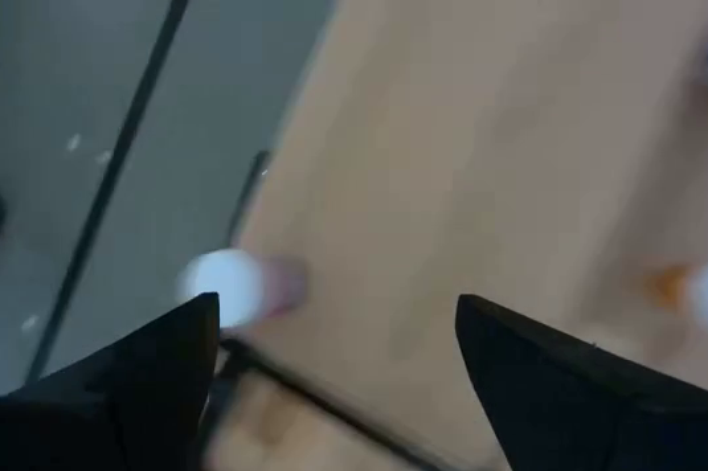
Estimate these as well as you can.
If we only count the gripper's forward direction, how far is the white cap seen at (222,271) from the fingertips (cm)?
8.8

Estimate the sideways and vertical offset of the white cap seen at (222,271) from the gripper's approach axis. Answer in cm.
left: 5.0, then down: 2.7

